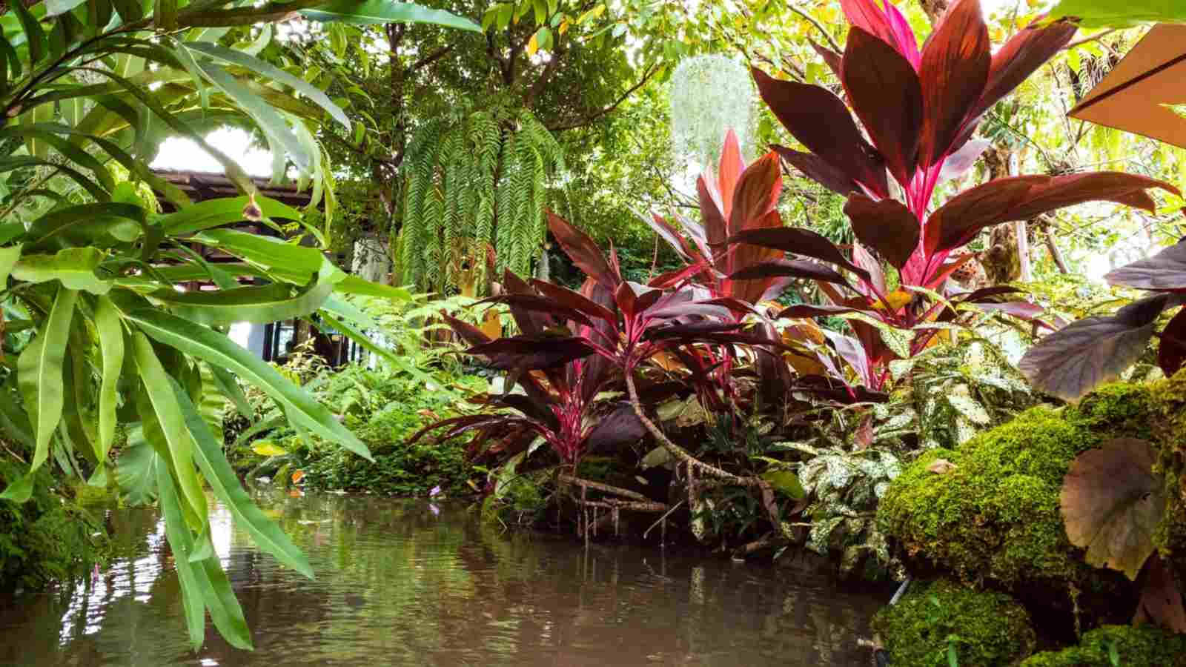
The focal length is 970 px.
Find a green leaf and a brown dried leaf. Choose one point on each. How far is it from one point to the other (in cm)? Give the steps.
Green leaf: pixel (248, 373), depth ≈ 121.8 cm
Brown dried leaf: pixel (1114, 505), depth ≈ 132.1 cm
Gap across the image ≈ 115.9 cm
Depth gap = 132.1 - 121.8 = 10.3 cm
Distance = sqrt(gap across the image^2 + depth gap^2) = sqrt(115.9^2 + 10.3^2) = 116.4 cm
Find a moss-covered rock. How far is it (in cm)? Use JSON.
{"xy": [1013, 495], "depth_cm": 145.2}
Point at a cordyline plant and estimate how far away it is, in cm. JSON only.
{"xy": [599, 356], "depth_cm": 257.6}
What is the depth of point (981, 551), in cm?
145.9
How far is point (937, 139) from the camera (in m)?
2.063
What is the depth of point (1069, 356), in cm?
142.2
